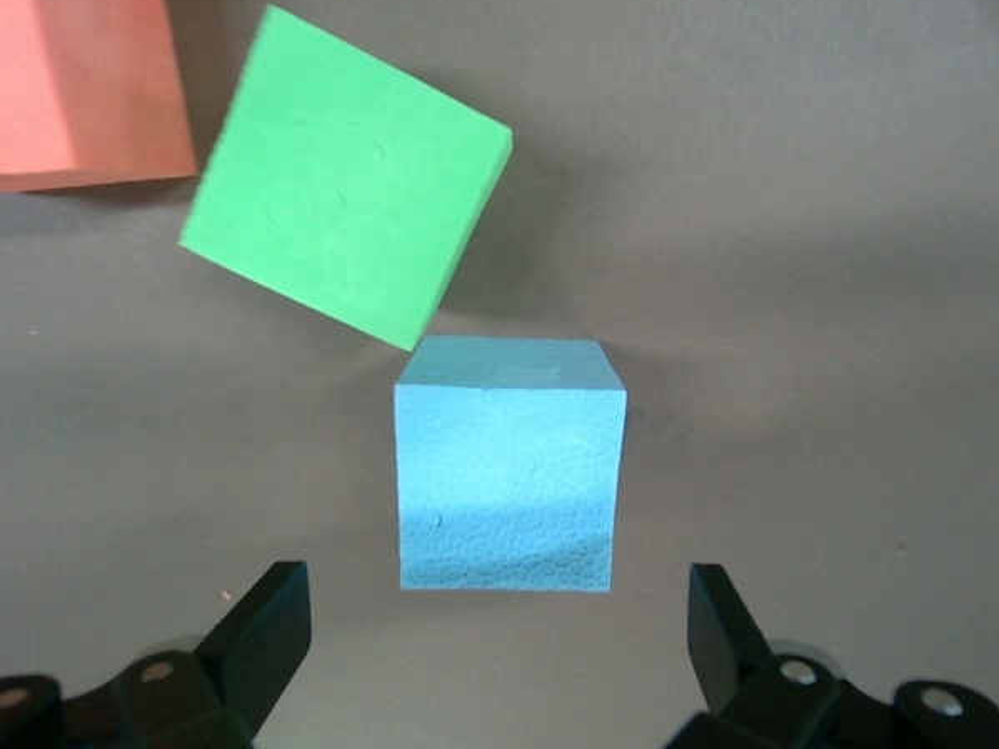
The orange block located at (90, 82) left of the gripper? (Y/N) Y
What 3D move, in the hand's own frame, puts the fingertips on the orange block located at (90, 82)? 10.0 cm left, 13.0 cm up, 0.5 cm forward
